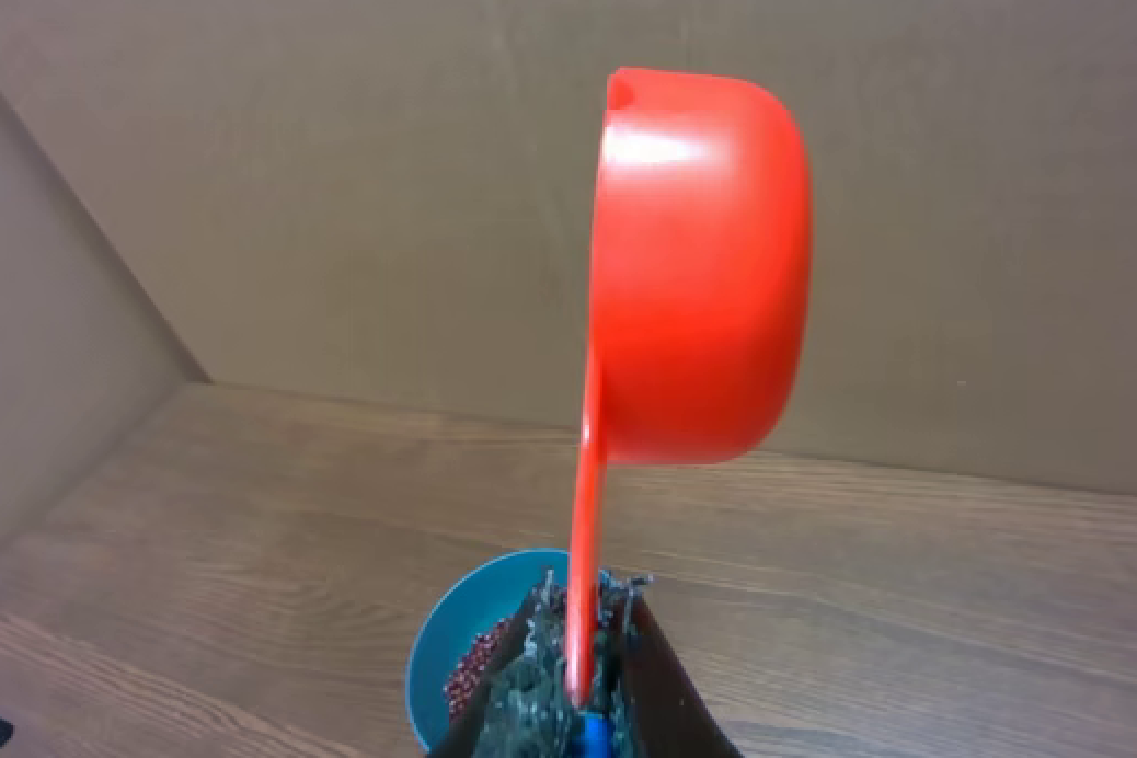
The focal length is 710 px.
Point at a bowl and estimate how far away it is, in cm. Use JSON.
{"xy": [483, 601], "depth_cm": 56.9}
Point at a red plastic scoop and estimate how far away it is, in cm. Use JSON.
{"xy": [702, 213], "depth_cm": 9.4}
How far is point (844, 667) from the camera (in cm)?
54.3
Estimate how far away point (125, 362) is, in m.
1.02
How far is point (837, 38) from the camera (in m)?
0.45
